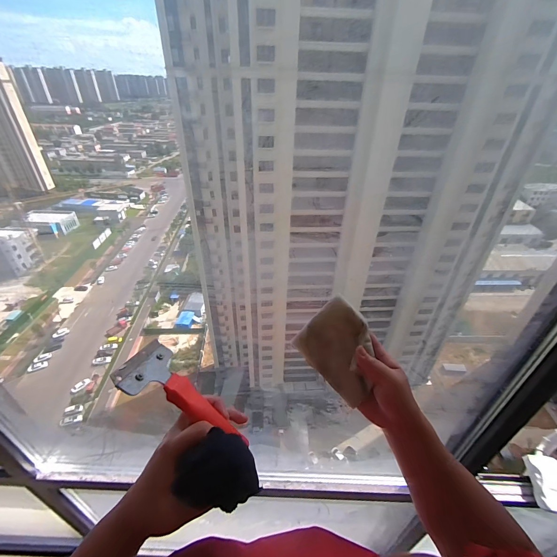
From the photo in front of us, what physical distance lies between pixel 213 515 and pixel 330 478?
1.883ft

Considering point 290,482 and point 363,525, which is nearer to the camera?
point 290,482

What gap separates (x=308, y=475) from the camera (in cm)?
88.6

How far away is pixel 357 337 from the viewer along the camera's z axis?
37.7cm

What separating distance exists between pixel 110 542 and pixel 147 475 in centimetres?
6.5

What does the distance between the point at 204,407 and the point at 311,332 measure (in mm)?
165

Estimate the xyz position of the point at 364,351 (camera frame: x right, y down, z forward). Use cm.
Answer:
(10.7, 9.1, 35.5)

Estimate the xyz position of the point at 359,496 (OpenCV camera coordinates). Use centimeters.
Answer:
(24.8, 66.8, 87.4)

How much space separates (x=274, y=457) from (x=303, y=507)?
35.2 centimetres

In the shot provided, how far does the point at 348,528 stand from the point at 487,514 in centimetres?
121.9

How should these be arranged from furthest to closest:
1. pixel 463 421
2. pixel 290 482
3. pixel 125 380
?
pixel 290 482 → pixel 463 421 → pixel 125 380

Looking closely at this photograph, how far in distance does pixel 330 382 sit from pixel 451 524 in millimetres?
211

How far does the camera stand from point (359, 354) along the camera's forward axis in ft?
1.162

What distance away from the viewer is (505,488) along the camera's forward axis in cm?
90.8

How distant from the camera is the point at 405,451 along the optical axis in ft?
1.202

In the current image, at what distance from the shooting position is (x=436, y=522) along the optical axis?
0.349 meters

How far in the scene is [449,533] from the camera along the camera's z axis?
341 millimetres

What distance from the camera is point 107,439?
79.7cm

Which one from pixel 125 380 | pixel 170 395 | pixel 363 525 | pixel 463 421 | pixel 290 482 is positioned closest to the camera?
pixel 125 380

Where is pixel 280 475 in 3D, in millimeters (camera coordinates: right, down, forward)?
(5, 608, 883)

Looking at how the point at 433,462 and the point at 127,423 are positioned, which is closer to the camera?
the point at 433,462

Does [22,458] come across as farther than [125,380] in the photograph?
Yes

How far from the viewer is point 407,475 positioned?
0.369m
